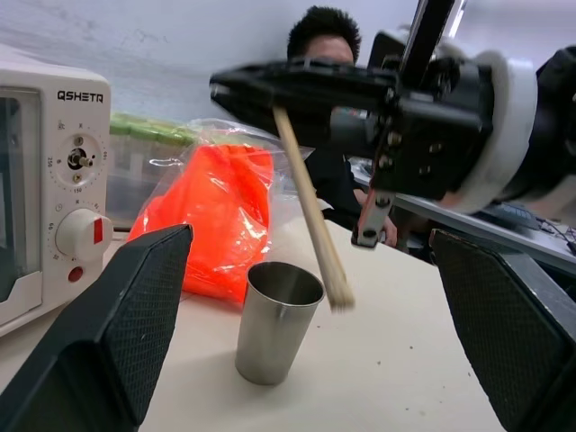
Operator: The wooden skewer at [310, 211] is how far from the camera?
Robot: Roughly 102 millimeters.
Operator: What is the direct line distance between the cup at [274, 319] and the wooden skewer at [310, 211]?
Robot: Roughly 169 millimeters.
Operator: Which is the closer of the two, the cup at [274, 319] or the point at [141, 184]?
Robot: The cup at [274, 319].
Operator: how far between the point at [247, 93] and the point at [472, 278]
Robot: Roughly 100 millimeters.
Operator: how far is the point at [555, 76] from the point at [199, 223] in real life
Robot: Roughly 306 millimeters.
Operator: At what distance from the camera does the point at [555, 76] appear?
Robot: Roughly 119 millimeters.
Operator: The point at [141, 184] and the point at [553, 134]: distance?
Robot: Roughly 417 millimeters.
